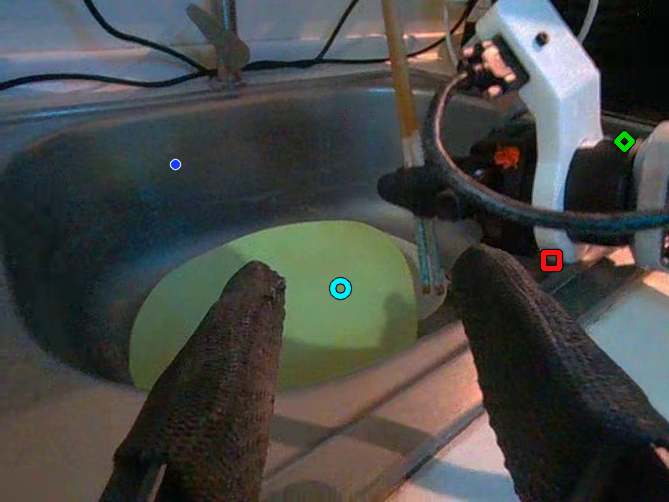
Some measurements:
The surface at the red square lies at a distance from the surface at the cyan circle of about 17 centimeters.
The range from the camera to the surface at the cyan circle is 34 centimeters.
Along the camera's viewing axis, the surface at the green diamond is 17 centimeters out.
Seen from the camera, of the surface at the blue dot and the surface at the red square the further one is the surface at the blue dot.
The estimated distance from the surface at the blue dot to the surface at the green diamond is 38 centimeters.
